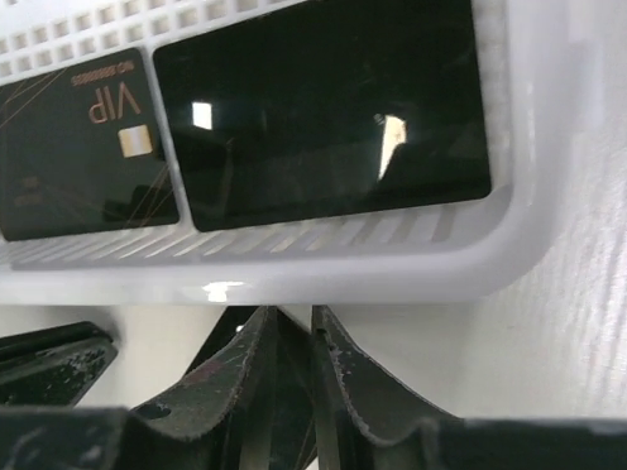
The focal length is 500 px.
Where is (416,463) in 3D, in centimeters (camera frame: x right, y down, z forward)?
(0.8, 1.7, 3.6)

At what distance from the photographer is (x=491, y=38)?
4.48 inches

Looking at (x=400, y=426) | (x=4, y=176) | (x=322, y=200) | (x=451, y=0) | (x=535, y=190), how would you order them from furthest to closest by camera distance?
(x=4, y=176) → (x=322, y=200) → (x=451, y=0) → (x=535, y=190) → (x=400, y=426)

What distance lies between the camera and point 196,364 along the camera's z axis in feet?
0.559

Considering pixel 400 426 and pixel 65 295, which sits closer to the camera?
pixel 400 426

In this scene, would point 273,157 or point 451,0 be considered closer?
point 451,0

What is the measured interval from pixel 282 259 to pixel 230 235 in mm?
40

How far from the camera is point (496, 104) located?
115mm

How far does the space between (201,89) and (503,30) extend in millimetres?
80

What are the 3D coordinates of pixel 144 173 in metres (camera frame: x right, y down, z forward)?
(-0.053, -0.019, 0.156)

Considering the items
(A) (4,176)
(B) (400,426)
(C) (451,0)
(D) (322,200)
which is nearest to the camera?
(B) (400,426)

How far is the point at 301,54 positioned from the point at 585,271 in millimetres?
89

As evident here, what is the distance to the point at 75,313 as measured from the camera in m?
0.188

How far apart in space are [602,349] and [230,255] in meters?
0.096

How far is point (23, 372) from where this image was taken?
0.505ft

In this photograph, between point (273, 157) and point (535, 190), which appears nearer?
point (535, 190)

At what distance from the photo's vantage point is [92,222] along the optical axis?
0.169 metres

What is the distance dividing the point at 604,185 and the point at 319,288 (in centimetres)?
7.1

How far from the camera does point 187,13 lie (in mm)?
140

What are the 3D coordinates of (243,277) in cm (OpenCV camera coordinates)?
(-1.6, 0.9, 11.0)

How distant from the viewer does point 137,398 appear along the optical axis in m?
0.185

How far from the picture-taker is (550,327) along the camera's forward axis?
126 mm

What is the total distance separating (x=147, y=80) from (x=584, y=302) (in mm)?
135
